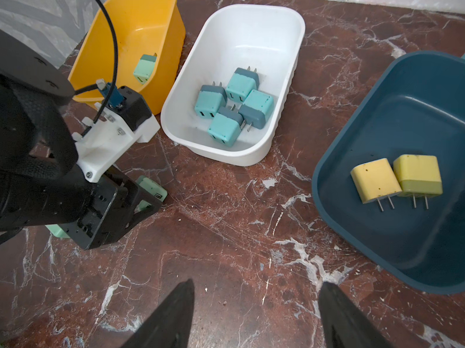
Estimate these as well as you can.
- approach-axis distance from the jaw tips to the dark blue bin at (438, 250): 10.4 centimeters
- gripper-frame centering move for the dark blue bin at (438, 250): Right 20.4 centimeters, down 8.0 centimeters
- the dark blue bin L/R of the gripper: Right
